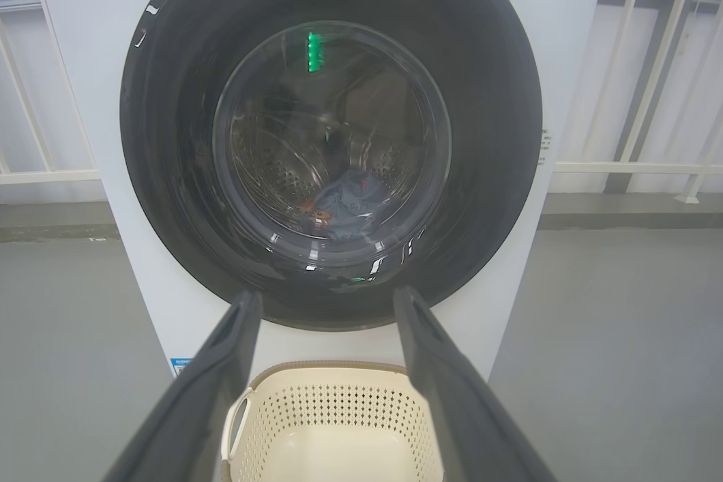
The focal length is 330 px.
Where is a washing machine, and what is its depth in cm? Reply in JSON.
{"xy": [281, 113], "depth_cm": 43.1}
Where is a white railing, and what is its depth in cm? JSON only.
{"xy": [72, 174], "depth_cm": 101.6}
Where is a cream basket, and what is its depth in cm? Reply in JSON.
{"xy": [335, 431], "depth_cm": 56.9}
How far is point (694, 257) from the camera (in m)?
1.06
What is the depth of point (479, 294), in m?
0.51
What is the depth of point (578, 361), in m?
0.69
